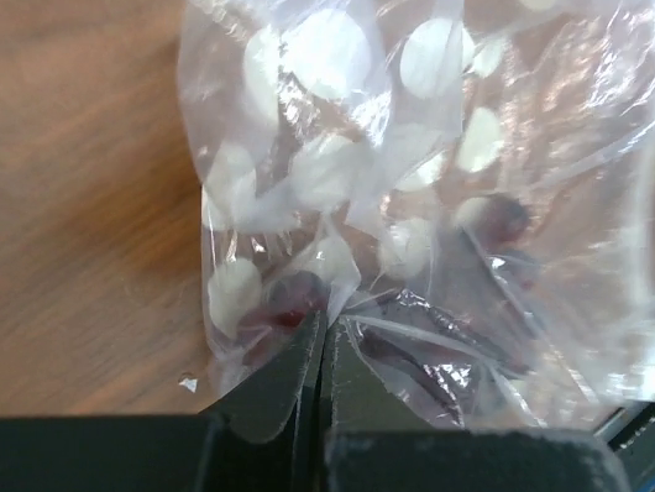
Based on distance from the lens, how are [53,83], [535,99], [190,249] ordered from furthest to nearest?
[535,99]
[190,249]
[53,83]

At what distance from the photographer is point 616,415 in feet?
1.08

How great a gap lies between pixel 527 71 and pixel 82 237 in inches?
7.54

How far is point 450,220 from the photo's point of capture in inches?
8.19

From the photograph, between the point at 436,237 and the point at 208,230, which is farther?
the point at 436,237

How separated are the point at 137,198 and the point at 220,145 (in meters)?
0.04

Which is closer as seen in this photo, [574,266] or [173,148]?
[173,148]

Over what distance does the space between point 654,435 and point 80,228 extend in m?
0.40

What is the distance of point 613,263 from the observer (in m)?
0.27

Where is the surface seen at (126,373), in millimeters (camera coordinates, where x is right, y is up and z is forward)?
(-79, -51, 194)

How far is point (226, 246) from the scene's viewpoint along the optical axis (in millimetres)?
179

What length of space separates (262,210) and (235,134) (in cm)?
2.9

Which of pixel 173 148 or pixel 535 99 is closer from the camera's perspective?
pixel 173 148

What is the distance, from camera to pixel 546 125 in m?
0.22

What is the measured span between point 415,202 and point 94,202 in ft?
0.40

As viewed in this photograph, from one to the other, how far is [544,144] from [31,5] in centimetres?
20.5

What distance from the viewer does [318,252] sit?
18.5cm

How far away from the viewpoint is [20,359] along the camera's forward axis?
0.587ft

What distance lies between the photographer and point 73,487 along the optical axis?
33 mm

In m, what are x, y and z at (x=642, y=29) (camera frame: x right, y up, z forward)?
(0.153, 0.106, 0.224)

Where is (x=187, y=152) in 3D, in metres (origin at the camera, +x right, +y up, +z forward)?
(-0.051, 0.034, 0.177)

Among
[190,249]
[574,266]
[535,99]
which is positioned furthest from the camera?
[574,266]

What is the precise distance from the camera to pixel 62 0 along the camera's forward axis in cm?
15.1
